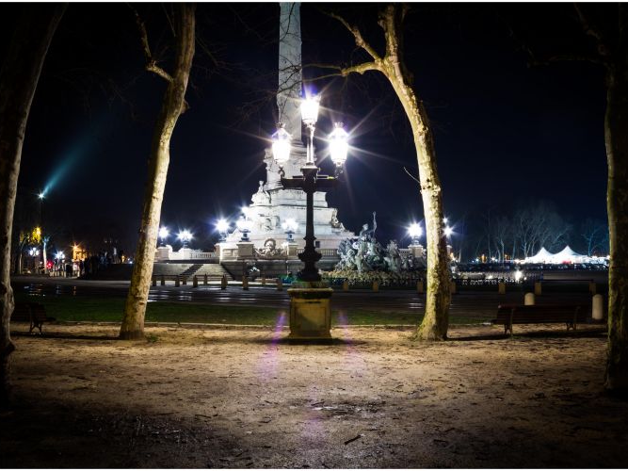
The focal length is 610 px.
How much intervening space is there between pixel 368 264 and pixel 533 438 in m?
37.3

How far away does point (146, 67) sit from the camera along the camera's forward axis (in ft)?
46.2

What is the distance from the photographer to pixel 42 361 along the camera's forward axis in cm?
1059

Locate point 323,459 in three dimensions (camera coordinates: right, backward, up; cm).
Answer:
(8, -540, -197)

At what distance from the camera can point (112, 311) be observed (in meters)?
21.4

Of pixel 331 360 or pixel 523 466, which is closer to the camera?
pixel 523 466

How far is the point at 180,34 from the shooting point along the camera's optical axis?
13.4 meters

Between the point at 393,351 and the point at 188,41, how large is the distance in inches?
315

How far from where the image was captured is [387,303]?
26262 millimetres

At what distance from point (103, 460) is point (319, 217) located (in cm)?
5974

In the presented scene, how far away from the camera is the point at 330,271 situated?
148 feet

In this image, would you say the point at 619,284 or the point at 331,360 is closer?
the point at 619,284

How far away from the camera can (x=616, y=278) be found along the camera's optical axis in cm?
776

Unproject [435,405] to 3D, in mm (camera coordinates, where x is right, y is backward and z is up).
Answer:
(1486, -7489, -2079)

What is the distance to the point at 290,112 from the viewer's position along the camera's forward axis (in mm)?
60077

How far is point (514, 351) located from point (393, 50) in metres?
7.02

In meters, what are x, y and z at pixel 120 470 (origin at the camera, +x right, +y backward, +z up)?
(-1.60, -5.05, -1.95)

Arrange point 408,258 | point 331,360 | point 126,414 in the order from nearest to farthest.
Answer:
point 126,414 < point 331,360 < point 408,258

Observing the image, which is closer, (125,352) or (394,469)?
(394,469)

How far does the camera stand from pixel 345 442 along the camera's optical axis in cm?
589

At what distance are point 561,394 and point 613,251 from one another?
78.1 inches

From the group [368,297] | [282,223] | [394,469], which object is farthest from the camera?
[282,223]

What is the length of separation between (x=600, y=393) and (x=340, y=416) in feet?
12.0
